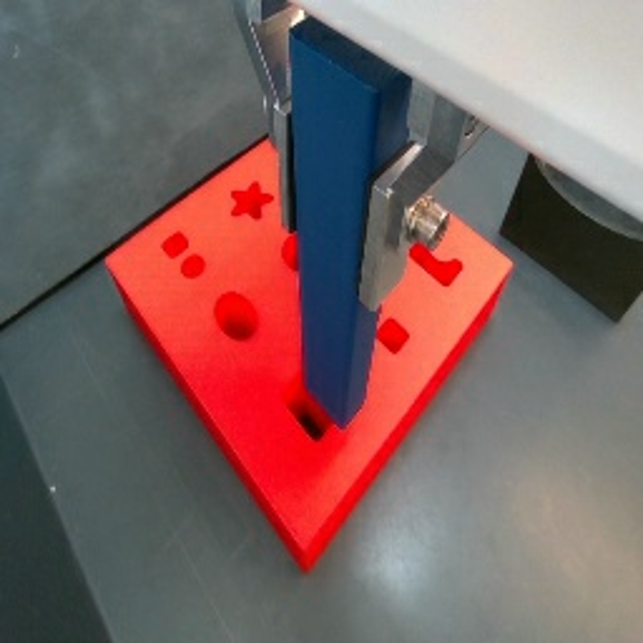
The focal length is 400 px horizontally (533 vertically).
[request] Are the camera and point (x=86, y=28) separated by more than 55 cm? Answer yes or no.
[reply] no
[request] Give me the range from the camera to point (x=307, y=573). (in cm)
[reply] about 25.0 cm
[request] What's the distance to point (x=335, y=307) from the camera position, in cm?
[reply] about 15.9 cm
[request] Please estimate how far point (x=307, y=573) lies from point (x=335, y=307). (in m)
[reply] about 0.155 m
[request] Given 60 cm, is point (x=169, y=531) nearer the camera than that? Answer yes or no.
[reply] yes
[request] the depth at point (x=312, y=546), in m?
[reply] about 0.222 m
